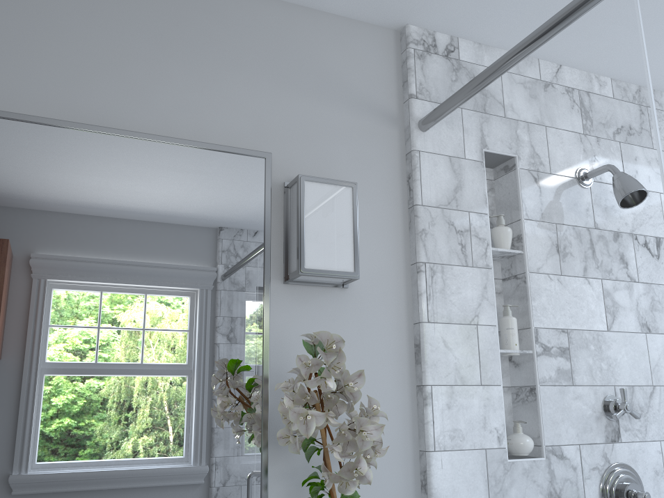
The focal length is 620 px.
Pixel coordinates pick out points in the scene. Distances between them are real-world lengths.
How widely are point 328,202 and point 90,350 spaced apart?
2.12 feet

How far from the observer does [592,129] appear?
5.18 m

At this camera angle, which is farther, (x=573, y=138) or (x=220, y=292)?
(x=573, y=138)

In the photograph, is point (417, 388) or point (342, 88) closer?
point (417, 388)

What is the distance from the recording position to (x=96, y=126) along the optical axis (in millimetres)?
1400

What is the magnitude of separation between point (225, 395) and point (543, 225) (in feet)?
13.5

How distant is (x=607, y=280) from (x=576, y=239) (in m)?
0.41

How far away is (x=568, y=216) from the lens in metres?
4.92

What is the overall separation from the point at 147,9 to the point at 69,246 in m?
0.65

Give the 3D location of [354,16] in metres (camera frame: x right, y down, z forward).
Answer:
(0.07, -0.68, 1.80)

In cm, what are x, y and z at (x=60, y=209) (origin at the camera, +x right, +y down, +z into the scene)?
(-59, -8, 133)

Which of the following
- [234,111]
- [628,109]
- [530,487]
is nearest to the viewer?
[234,111]

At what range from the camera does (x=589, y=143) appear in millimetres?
5135

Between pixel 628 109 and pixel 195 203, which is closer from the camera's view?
pixel 195 203

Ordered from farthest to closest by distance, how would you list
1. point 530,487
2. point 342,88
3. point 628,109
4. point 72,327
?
1. point 628,109
2. point 530,487
3. point 342,88
4. point 72,327

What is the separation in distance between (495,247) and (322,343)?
4220 millimetres

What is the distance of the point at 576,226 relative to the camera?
4869mm

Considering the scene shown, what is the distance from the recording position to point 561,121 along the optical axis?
530 centimetres

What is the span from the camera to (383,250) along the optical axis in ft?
5.48

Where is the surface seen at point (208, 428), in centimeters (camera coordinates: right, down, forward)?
(-27, 39, 135)

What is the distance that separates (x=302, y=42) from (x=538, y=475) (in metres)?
3.28

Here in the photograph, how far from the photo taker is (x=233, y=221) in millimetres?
1486

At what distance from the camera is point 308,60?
1.71 m
